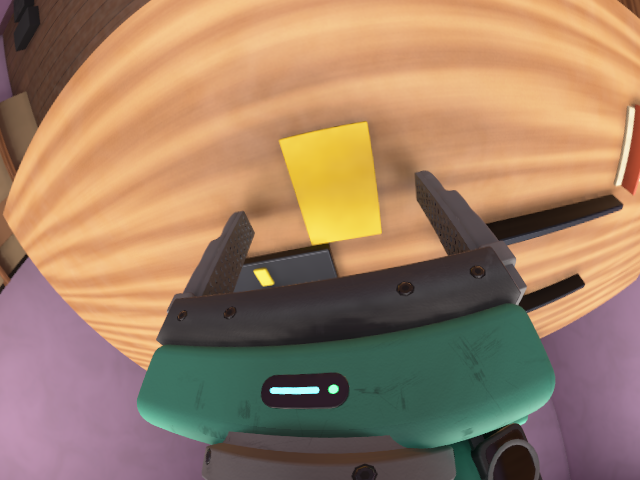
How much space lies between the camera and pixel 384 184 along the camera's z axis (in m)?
0.158

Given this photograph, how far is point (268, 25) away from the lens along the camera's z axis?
0.315ft

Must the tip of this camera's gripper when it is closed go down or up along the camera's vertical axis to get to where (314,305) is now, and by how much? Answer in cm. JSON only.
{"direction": "down", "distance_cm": 4.0}

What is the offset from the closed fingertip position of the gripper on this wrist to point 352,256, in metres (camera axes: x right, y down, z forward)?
(0.021, 0.037, 0.048)

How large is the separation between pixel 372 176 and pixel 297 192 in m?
0.051

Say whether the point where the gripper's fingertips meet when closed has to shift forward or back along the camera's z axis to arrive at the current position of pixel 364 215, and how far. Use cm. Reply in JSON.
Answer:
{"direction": "forward", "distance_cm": 2.0}

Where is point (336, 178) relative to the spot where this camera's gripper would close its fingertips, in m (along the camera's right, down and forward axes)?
(0.005, -0.017, 0.003)

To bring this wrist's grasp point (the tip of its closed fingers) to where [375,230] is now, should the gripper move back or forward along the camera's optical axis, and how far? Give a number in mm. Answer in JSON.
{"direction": "forward", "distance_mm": 28}

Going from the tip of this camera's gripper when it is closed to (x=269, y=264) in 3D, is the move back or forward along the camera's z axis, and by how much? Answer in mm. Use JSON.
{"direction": "forward", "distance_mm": 42}

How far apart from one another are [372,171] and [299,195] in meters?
0.051

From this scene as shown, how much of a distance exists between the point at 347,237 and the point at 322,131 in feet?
0.268

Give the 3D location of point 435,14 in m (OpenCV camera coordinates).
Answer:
(0.067, -0.131, 0.085)

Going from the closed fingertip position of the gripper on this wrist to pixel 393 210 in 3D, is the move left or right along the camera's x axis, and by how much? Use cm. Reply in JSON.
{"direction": "right", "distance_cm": 4.8}

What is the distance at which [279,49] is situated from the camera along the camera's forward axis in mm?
106

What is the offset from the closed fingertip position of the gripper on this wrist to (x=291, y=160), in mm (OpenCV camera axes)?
(-24, -27, -4)

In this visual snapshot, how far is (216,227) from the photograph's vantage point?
184mm

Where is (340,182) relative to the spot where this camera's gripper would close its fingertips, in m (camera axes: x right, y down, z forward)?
(0.008, -0.015, 0.005)

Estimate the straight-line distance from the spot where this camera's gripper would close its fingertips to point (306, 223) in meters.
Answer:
0.032

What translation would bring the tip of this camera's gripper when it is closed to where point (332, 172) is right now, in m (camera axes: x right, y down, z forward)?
(0.002, -0.020, 0.000)

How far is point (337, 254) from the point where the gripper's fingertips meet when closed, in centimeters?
5.9
